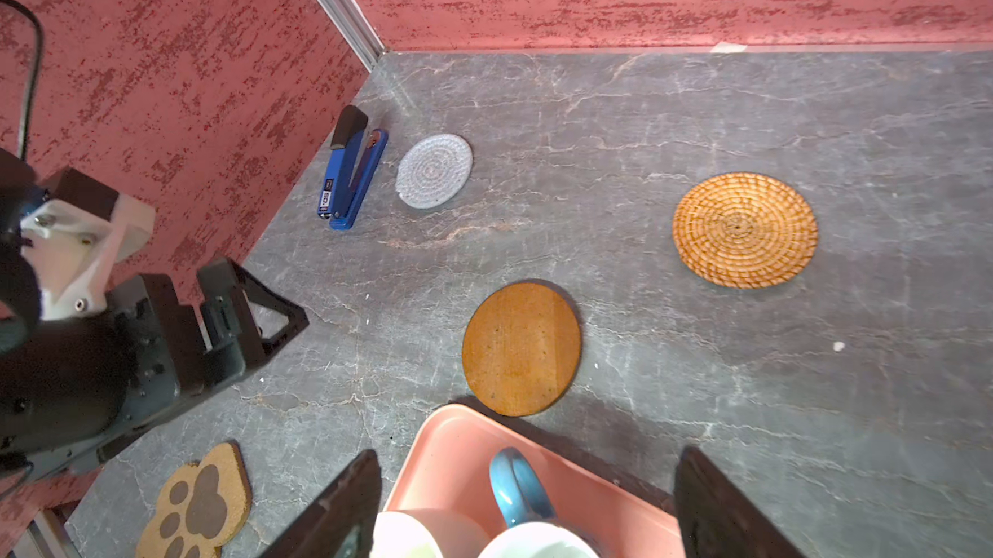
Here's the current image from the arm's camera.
The side of the gripper that the tray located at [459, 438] is on is the left.
Along where the gripper points, the separation between its tips and the brown disc located at [523, 335] is 0.209 m.
Looking through the camera, the tray is about 0.321 m away.
